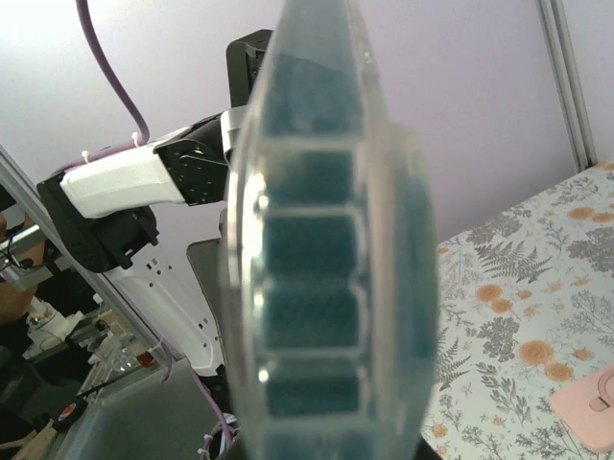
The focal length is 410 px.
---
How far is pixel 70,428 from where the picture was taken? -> 91.5 centimetres
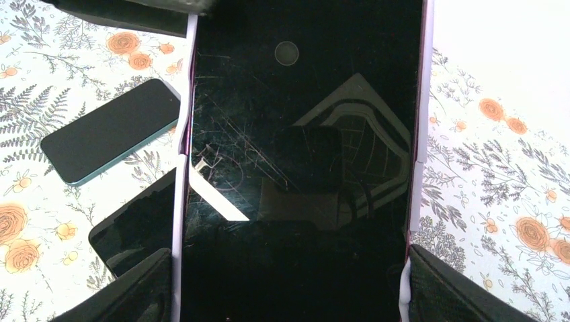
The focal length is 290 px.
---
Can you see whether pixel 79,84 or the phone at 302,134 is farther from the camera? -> pixel 79,84
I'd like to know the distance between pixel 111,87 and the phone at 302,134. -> 35.5 centimetres
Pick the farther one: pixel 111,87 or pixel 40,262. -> pixel 111,87
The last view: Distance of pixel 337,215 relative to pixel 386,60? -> 5.0 centimetres
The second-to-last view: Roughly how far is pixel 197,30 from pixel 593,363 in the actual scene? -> 76.8 centimetres
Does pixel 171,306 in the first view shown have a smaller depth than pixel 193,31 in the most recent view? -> nope
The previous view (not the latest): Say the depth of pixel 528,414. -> 46.1 centimetres
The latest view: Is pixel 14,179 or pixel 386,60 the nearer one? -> pixel 386,60
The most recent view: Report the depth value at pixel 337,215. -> 8.7 centimetres
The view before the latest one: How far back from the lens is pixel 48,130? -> 75.8 centimetres
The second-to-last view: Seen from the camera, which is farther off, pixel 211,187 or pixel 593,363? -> pixel 593,363
